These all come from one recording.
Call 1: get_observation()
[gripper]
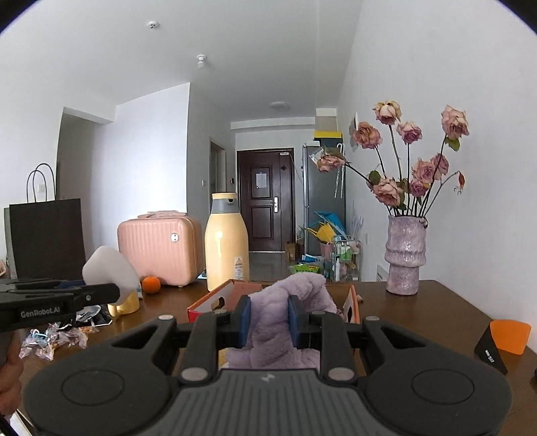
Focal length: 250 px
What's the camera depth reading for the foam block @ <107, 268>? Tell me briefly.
Close to 0.22 meters.
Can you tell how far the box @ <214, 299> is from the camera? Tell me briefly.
Maybe 0.56 meters.
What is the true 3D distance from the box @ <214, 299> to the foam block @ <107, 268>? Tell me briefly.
Around 0.36 meters.
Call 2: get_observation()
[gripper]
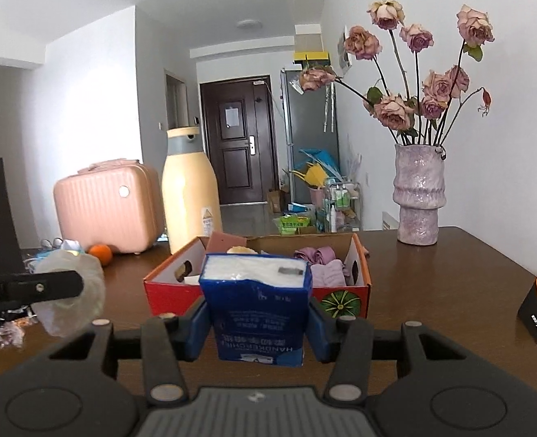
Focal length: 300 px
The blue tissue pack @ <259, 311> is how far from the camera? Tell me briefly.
The blue tissue pack @ <259, 311> sits about 0.12 meters away.
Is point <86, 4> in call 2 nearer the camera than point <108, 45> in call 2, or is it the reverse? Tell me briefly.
point <86, 4> in call 2
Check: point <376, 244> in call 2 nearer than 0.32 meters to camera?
no
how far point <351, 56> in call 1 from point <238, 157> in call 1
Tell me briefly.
Estimated: 3.36 meters.
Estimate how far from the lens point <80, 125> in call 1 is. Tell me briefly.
2.99 meters or so.
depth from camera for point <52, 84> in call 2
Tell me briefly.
That's 2.61 meters.
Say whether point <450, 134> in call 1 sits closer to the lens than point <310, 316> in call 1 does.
no
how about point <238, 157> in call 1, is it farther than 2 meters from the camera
yes
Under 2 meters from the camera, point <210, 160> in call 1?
no
